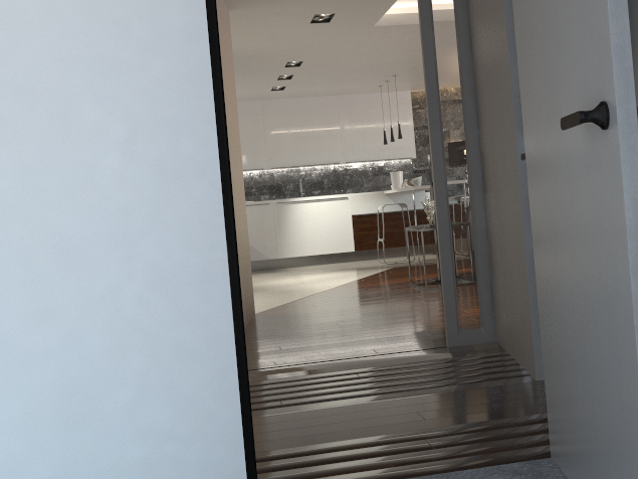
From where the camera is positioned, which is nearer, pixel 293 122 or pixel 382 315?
pixel 382 315

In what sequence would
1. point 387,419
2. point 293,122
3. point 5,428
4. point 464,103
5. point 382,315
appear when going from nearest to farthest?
point 5,428, point 387,419, point 464,103, point 382,315, point 293,122

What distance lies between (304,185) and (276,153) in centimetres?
73

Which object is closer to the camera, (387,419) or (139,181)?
(139,181)

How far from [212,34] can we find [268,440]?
151 centimetres

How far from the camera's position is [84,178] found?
2.44 meters

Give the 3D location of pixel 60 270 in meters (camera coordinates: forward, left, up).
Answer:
(2.44, 0.70, -0.08)

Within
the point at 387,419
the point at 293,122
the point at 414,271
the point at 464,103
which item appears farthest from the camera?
the point at 293,122

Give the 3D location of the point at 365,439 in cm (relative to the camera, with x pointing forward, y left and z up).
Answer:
(313, -16, -70)

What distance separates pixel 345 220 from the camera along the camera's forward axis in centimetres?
1297

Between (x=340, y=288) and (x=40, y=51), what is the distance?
6.71 meters

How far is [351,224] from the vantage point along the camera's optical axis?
13.0 meters

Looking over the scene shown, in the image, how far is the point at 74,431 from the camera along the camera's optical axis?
245cm

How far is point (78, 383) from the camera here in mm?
2451

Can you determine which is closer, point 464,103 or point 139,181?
point 139,181

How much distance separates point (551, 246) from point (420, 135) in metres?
11.6

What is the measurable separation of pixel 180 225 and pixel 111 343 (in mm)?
371

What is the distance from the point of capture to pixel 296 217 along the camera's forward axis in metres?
12.9

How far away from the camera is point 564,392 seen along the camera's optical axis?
2433 millimetres

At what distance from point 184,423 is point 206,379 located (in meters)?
0.13

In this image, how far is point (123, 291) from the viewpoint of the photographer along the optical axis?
96.9 inches

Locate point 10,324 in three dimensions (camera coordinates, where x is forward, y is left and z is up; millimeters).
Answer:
(2424, 824, -226)

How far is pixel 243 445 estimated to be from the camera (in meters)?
2.52
